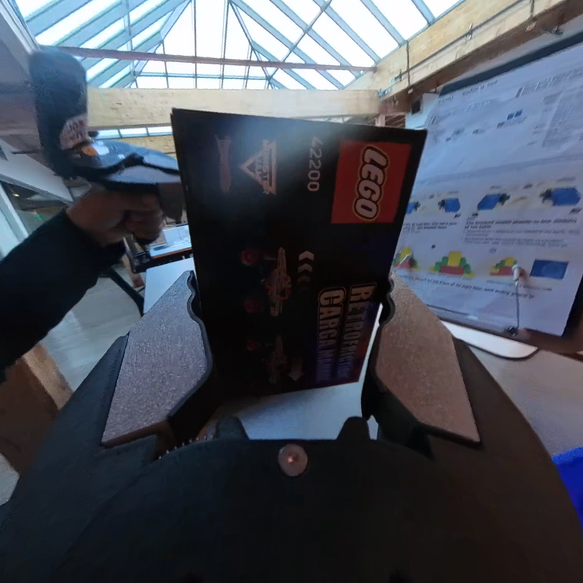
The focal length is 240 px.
The depth of the surface at (149, 165) is 29 cm.
Between the surface at (192, 89) and the surface at (314, 358), the distance is 605 cm.
Of the surface at (302, 286) and the surface at (192, 89), the more remote from the camera is the surface at (192, 89).
